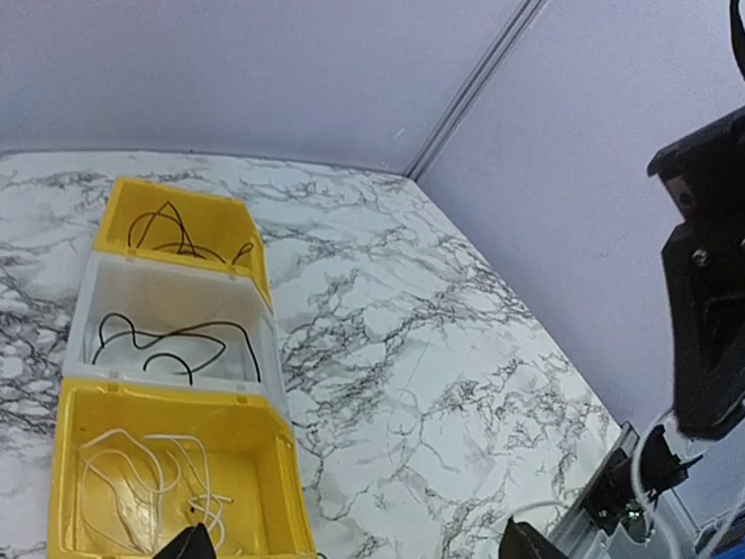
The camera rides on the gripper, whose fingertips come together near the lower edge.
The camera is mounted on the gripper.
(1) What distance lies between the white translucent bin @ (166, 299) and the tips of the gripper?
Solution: Roughly 13 inches.
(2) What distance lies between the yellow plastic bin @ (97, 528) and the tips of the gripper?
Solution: Roughly 10 inches.
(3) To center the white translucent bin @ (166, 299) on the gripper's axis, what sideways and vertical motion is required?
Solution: 6 inches left, 2 inches down.
